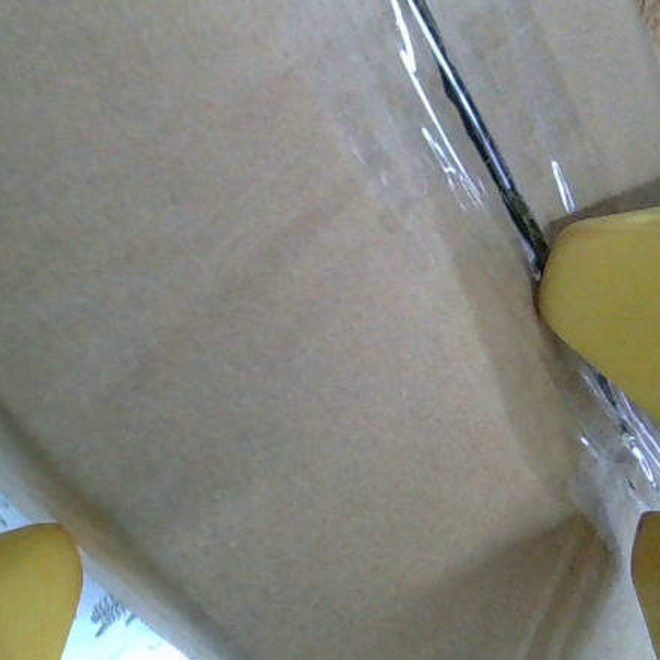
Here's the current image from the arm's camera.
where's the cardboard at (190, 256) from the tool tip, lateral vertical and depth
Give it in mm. The TCP reaches the cardboard after a tool-frame translation of 19 mm left, 51 mm up and 5 mm back.
